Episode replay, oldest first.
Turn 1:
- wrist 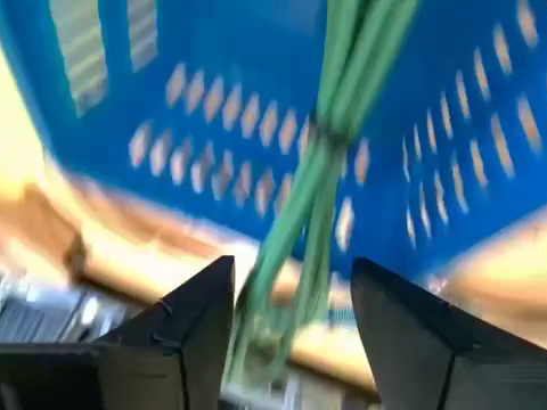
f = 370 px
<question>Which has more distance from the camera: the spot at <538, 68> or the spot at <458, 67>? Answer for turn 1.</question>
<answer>spot at <458, 67></answer>
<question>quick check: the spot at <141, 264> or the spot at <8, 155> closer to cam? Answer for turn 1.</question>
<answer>spot at <8, 155></answer>
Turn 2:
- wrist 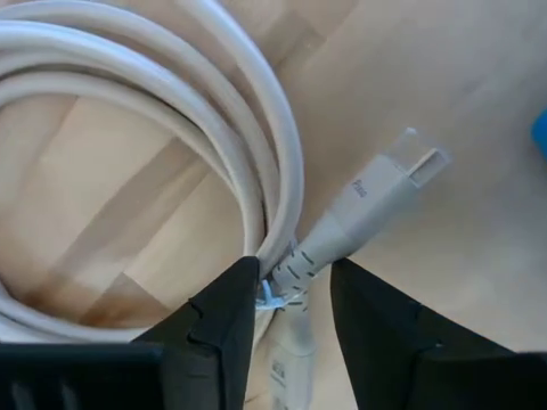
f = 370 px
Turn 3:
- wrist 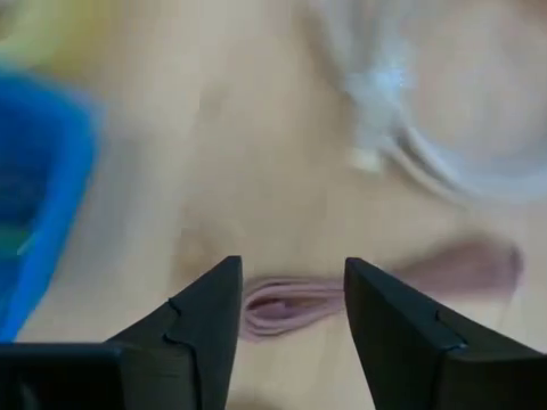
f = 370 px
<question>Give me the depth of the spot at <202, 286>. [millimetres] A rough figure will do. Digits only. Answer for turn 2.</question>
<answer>131</answer>
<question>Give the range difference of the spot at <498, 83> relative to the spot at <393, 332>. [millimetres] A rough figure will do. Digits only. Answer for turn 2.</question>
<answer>37</answer>
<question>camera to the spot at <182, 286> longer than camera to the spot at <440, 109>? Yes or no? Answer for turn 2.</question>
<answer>yes</answer>
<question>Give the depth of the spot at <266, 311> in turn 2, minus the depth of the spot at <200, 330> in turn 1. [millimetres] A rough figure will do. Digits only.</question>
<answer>54</answer>
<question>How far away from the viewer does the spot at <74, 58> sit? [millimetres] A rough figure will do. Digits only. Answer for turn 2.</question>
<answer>102</answer>
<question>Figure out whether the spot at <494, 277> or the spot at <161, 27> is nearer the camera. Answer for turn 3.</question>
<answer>spot at <161, 27></answer>
